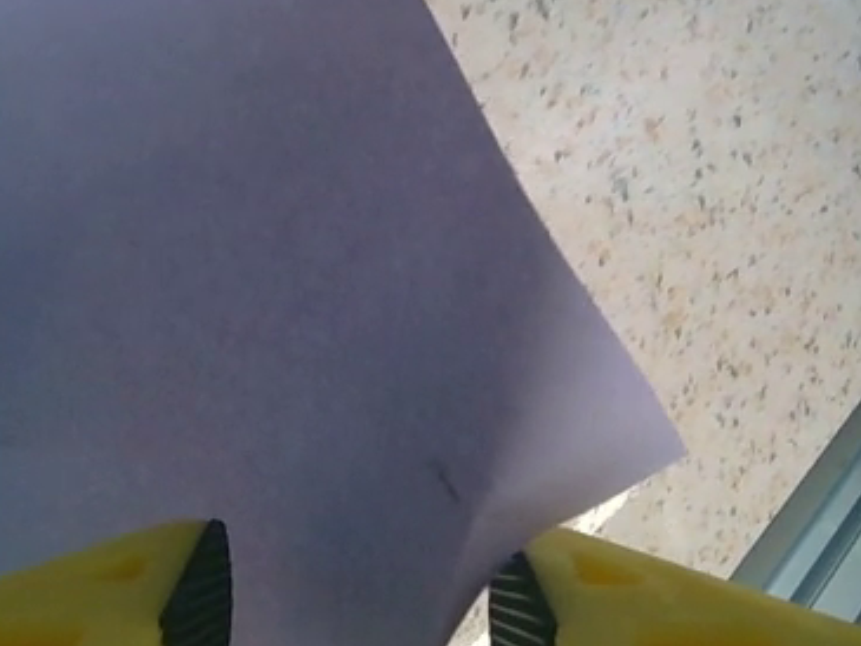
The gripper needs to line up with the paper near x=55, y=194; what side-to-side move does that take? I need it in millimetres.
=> Just about 42 millimetres left.
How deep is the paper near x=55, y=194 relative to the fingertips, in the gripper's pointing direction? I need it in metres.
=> Looks like 0.046 metres.
